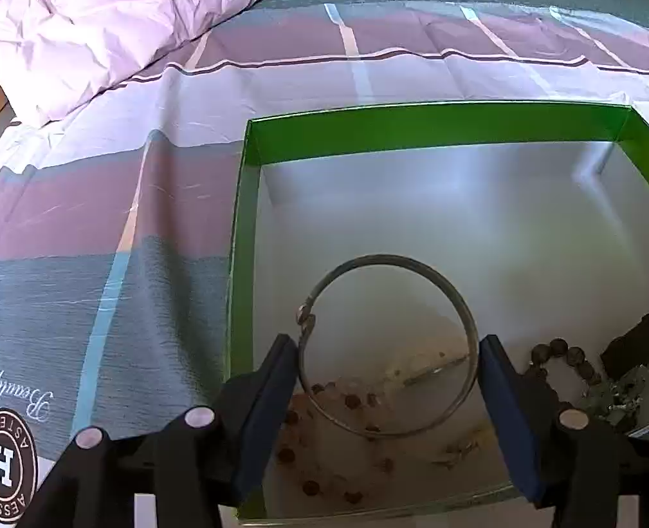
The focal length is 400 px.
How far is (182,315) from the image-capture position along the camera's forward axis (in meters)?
0.233

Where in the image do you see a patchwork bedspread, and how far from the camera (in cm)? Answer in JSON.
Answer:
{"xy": [63, 232], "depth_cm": 29.0}

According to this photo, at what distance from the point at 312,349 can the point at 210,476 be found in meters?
0.143

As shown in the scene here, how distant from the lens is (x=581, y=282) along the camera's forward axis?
0.217 meters

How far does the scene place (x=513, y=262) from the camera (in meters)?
0.233

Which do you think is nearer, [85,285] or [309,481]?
[309,481]

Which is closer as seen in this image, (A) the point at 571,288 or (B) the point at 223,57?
(A) the point at 571,288

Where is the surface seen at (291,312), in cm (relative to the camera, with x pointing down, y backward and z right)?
(2.8, -22.8, -2.0)

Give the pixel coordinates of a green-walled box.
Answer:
(251, 244)

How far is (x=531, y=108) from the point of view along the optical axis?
0.716ft

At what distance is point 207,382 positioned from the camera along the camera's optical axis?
20.8 centimetres

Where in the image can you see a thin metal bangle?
(385, 275)

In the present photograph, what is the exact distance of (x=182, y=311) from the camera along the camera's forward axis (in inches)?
9.22

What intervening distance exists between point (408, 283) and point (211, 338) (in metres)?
0.120

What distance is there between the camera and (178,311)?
0.234 meters

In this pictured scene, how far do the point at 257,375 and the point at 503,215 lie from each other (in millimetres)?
220

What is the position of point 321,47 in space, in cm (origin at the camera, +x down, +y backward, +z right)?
(-26.2, -43.3, -1.1)

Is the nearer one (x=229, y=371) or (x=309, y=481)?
(x=229, y=371)

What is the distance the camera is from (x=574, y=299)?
211 mm

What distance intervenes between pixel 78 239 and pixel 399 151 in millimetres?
263
